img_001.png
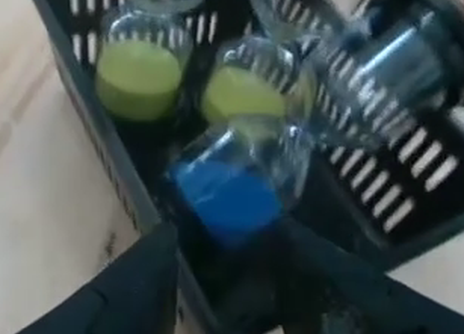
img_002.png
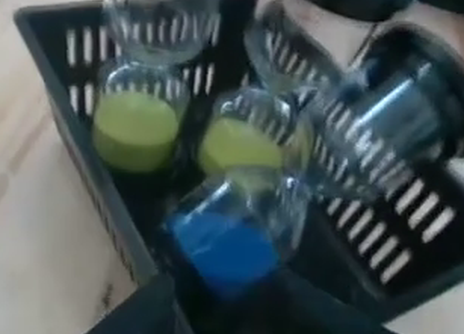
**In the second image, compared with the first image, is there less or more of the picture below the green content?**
less

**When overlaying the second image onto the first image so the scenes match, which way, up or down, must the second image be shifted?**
up

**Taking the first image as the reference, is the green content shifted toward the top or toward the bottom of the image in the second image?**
toward the bottom

